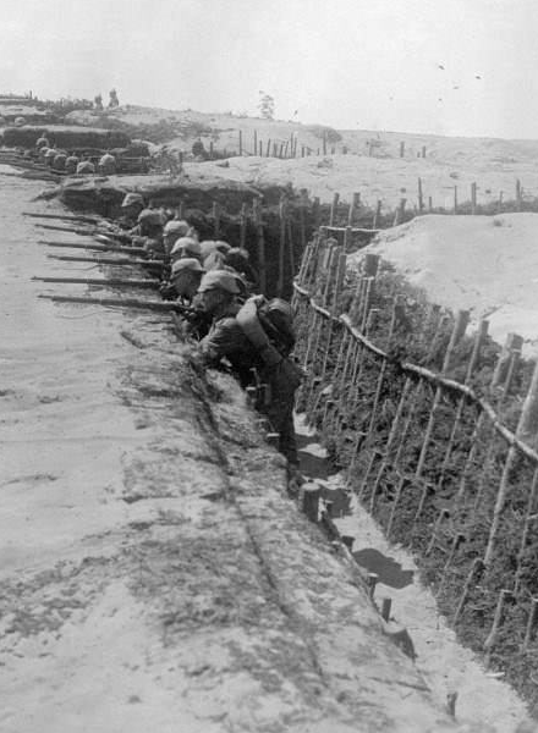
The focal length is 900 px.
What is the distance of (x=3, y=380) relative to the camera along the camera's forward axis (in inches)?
289

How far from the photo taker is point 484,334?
8.51m

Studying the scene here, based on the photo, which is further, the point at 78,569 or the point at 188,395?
the point at 188,395

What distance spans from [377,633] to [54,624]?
1.55 meters

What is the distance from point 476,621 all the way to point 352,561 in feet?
7.82

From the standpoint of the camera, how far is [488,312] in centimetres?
1072

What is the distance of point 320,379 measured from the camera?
13.2 metres

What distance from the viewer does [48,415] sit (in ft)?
21.8

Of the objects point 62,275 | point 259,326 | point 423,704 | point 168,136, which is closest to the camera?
point 423,704

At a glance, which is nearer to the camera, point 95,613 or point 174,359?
point 95,613

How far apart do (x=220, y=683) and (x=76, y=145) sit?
21810 mm

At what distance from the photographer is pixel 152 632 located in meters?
4.09

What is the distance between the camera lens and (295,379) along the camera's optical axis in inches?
388

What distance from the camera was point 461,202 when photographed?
22.9 meters

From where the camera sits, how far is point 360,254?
15.1 metres

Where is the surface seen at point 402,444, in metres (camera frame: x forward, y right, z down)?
(9.73, 1.43, 0.82)

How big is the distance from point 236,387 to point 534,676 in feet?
12.4

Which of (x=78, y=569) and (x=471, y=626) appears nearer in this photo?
(x=78, y=569)

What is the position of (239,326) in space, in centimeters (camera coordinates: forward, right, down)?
(939, -31, -42)

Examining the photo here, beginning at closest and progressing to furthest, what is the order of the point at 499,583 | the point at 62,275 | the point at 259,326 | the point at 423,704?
the point at 423,704, the point at 499,583, the point at 259,326, the point at 62,275

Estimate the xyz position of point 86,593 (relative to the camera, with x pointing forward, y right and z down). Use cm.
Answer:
(445, -89, 110)

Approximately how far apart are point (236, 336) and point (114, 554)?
4.82 m

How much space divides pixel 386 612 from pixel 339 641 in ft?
3.36
